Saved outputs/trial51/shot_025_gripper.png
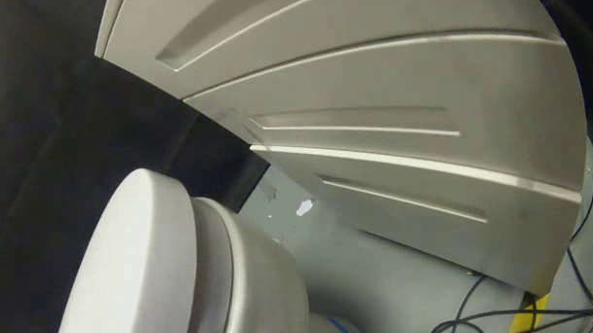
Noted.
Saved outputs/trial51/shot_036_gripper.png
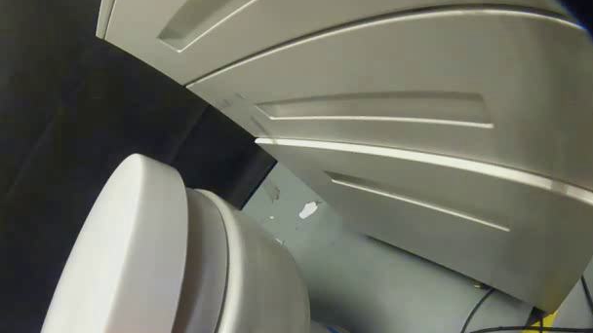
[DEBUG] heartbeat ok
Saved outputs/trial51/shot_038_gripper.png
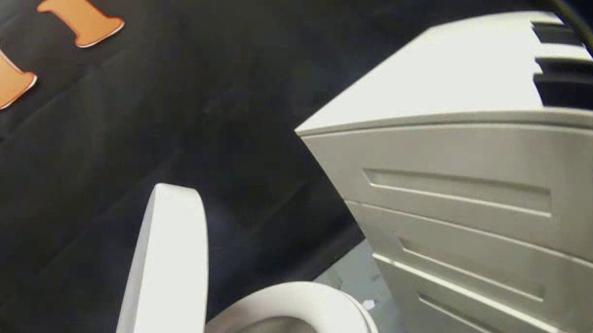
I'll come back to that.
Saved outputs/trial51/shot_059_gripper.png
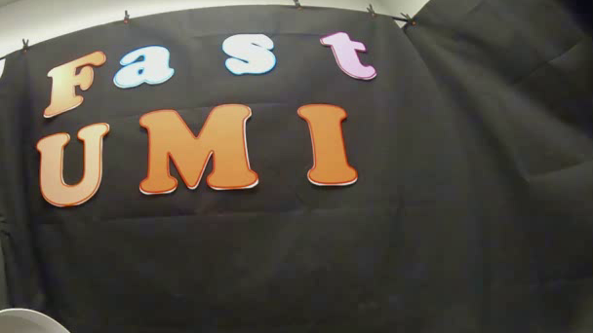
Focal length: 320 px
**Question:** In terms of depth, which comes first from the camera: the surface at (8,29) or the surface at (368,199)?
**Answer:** the surface at (368,199)

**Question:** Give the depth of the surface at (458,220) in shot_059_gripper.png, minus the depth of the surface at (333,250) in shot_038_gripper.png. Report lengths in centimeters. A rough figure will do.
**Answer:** -21 centimetres

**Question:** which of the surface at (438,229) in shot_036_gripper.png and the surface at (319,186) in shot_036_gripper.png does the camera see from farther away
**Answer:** the surface at (319,186) in shot_036_gripper.png

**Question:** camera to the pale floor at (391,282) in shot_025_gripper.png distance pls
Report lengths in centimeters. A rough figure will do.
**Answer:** about 57 centimetres

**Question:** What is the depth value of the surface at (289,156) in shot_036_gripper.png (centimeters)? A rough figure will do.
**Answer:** about 43 centimetres

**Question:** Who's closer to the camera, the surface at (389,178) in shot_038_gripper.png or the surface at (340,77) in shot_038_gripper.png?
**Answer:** the surface at (389,178) in shot_038_gripper.png

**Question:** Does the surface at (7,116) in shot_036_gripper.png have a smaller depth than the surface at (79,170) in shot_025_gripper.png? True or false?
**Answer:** true

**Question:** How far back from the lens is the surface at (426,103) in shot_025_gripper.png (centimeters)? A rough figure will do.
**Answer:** about 19 centimetres

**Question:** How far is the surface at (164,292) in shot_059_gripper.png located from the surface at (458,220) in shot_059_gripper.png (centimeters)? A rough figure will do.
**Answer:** about 108 centimetres

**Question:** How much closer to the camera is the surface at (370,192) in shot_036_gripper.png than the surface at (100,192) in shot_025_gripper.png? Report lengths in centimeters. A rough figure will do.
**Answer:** 51 centimetres

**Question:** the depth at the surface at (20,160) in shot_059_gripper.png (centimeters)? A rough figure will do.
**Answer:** about 93 centimetres

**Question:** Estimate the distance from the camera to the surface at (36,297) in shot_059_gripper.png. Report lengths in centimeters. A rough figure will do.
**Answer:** about 80 centimetres

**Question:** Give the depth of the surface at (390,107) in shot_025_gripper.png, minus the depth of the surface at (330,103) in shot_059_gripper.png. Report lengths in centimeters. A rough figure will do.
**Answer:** -93 centimetres

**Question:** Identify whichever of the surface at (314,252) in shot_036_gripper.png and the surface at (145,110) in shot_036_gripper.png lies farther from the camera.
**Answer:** the surface at (145,110) in shot_036_gripper.png

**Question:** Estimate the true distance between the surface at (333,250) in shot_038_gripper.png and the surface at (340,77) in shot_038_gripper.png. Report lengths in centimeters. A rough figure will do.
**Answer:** about 81 centimetres

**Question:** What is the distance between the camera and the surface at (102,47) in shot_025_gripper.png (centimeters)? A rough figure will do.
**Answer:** about 31 centimetres

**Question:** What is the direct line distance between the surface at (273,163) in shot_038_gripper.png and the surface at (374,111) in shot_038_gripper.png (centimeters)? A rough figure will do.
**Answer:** about 80 centimetres

